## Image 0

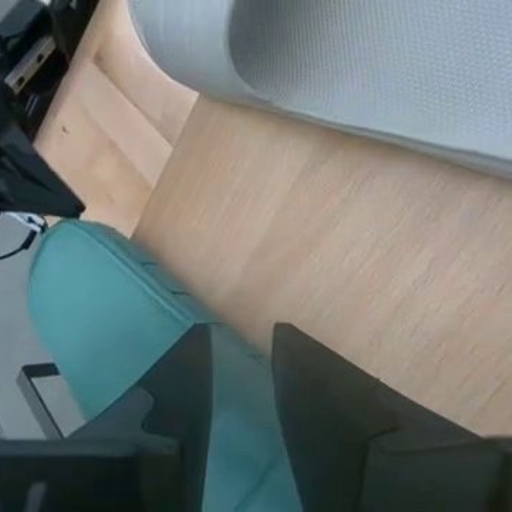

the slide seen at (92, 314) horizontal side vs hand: Left
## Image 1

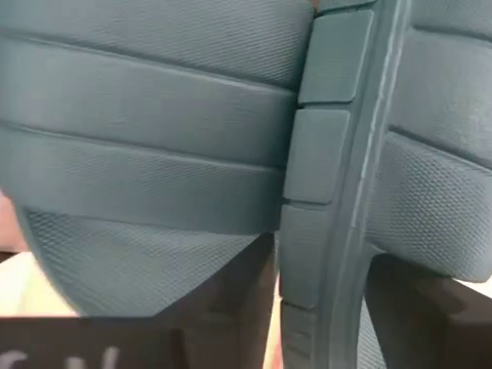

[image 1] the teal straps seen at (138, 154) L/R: Left
